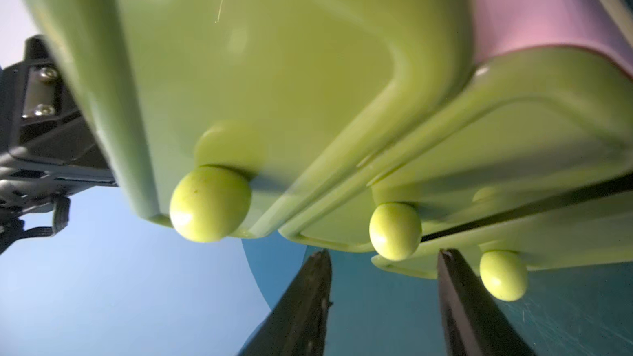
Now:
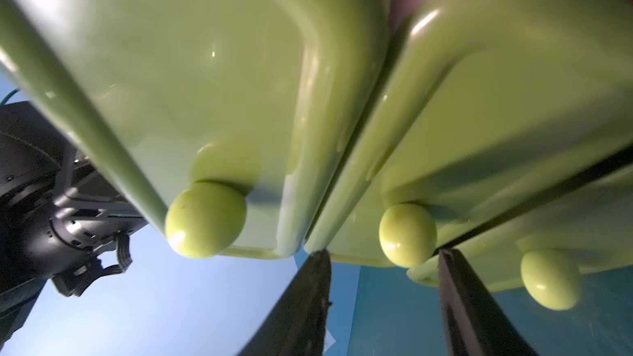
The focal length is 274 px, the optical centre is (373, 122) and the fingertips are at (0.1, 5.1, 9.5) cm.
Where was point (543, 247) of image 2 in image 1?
[501, 249]
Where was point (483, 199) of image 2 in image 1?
[465, 206]
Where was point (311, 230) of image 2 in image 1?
[294, 216]
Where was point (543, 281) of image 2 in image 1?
[498, 277]
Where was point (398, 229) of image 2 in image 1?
[391, 226]
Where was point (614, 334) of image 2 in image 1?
[541, 319]
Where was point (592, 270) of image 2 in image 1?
[534, 269]
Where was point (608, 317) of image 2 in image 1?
[538, 306]
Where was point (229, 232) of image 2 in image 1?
[235, 219]
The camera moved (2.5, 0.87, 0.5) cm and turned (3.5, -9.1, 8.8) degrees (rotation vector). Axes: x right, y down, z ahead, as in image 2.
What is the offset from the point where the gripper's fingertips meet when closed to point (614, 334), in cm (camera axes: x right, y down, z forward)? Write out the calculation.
In image 1: (541, 319)
Lens distortion: small, but non-square pixels can throw off triangulation
Depth ≈ 12.6 cm
Right of the camera ≈ 11.1 cm
Down from the camera ≈ 9.1 cm
Offset = (right, down, depth) - fingertips = (11.1, 9.1, 12.6) - (0.1, 5.1, 9.5) = (11.0, 4.0, 3.1) cm
Would the fingertips close on that exact spot? no
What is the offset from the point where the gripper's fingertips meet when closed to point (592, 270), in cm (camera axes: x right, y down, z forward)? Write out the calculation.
In image 1: (534, 269)
Lens distortion: small
Corrected for the turn = (534, 269) rotated by (-3.5, 9.1, -8.8) degrees = (633, 277)
Parallax in x = 633 - 592 = 41 px
Pixels from centre = 633 - 373 = 260 px
Depth = (focal length × move right - pixels from centre × move ahead) / parallax = (274 × 2.5 - 260 × 0.5) / 41 = (685 - 130) / 41 = 555 / 41 = 13.5 cm
Right of the camera ≈ 10.8 cm
Down from the camera ≈ 6.9 cm
Offset = (right, down, depth) - fingertips = (10.8, 6.9, 13.5) - (0.1, 5.1, 9.5) = (10.7, 1.8, 4.0) cm
Would the fingertips close on that exact spot? no
